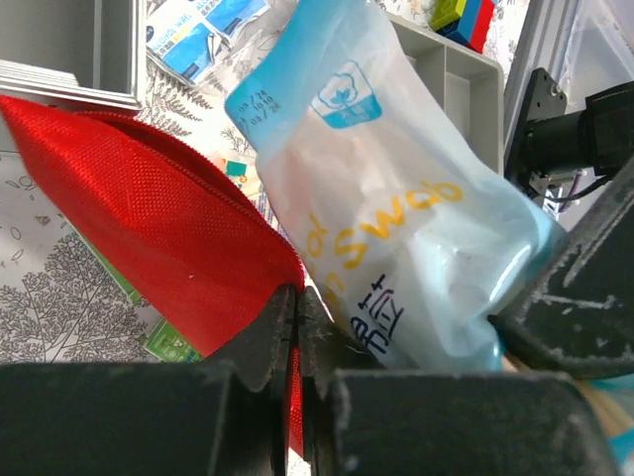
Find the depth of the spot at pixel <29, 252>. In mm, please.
237 mm.
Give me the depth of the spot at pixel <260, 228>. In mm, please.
145 mm.
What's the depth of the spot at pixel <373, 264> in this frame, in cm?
8.2 cm.
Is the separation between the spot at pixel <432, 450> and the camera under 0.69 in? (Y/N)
N.
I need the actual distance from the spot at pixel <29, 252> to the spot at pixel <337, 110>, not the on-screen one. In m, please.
0.226 m.
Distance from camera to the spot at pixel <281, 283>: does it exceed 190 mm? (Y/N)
N.
